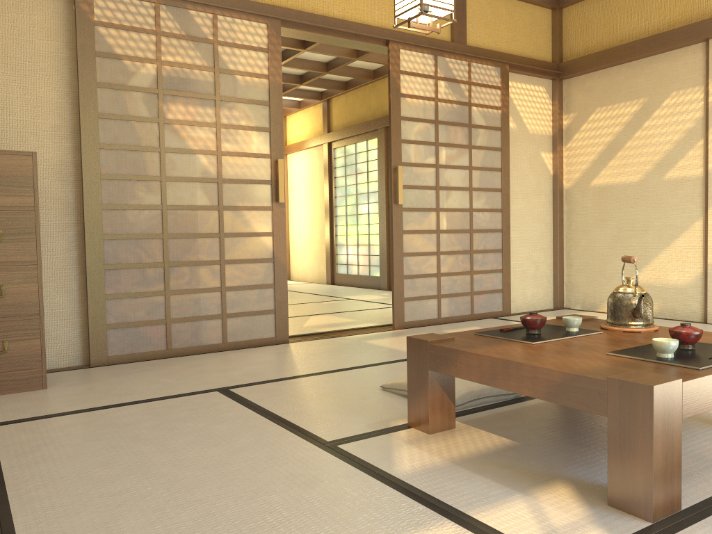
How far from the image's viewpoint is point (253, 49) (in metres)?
4.18

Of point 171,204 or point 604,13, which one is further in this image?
point 604,13

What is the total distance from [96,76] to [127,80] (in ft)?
0.59

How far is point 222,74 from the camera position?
407 cm

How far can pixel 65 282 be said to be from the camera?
3.68m

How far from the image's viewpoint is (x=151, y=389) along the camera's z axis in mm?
3071

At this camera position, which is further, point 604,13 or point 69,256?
point 604,13

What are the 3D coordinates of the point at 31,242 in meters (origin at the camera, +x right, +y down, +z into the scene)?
(-1.61, -0.12, 3.06)

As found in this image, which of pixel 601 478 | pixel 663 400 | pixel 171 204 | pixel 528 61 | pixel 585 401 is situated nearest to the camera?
pixel 663 400

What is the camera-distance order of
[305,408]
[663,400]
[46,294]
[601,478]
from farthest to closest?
[46,294] → [305,408] → [601,478] → [663,400]

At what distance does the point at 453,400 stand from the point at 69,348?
2.50m

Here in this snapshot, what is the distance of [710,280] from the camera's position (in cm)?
489

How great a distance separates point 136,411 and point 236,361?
1064 millimetres

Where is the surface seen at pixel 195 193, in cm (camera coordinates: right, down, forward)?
(-104, -48, 399)

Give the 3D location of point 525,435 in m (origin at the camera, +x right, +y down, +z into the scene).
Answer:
(0.62, 0.61, 2.24)

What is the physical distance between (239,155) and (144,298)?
1.13 meters

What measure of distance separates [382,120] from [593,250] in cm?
365

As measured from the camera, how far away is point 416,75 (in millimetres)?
4951

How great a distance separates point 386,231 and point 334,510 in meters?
6.90

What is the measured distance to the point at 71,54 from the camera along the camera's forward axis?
3.67m

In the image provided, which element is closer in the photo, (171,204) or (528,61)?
(171,204)

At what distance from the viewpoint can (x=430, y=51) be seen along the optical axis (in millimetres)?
5012

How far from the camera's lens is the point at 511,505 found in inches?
65.7
